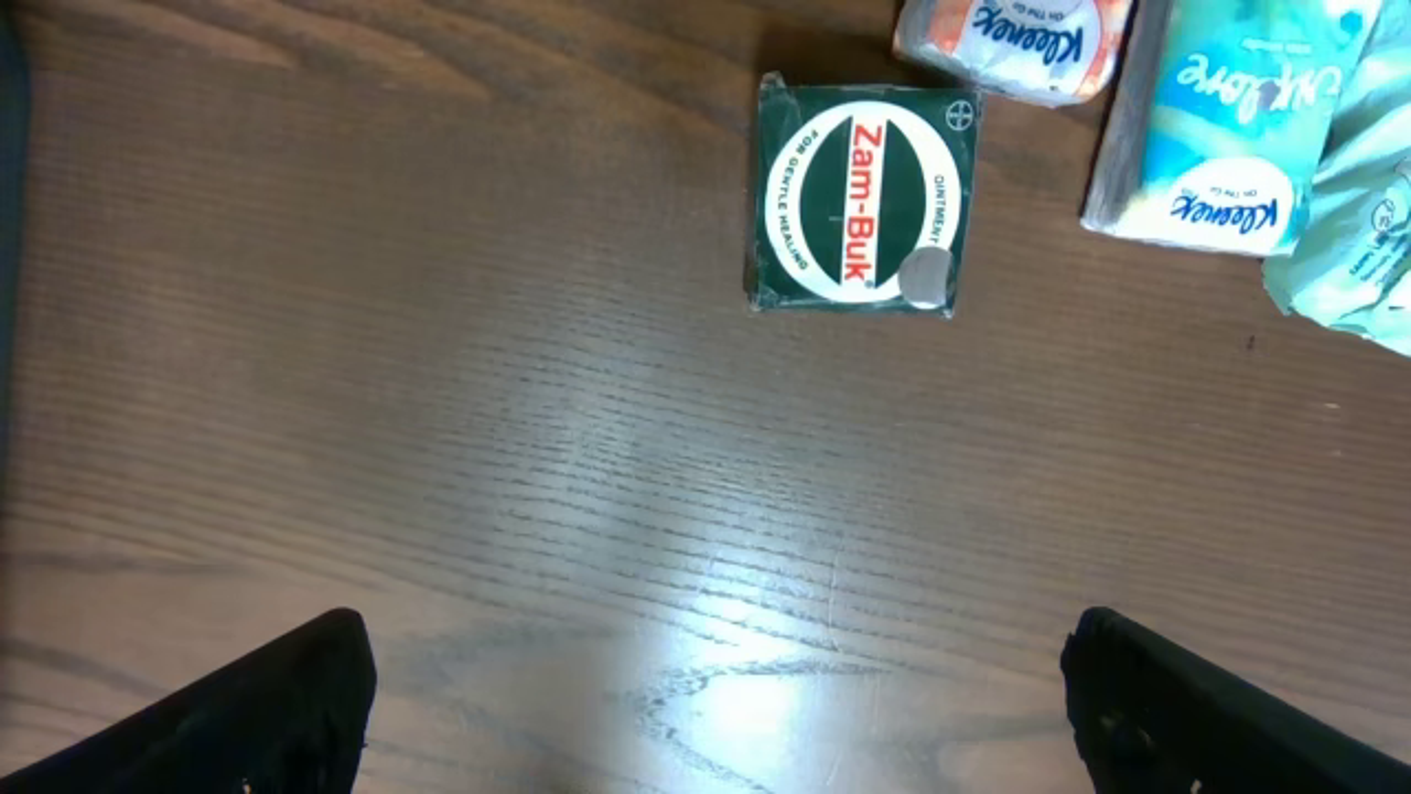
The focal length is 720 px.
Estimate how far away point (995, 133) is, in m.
0.217
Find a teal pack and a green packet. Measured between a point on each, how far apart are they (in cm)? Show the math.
Teal pack: at (1334, 283), depth ≈ 20.0 cm
Green packet: at (865, 179), depth ≈ 19.9 cm
Gap in the image plane ≈ 13.6 cm
Depth gap = 20.0 − 19.9 = 0.1 cm
Total distance = √(gap in the image plane² + depth gap²) = √(13.6² + 0.1²) = 13.6 cm
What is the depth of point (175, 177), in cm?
22.8
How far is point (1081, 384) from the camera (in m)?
0.238
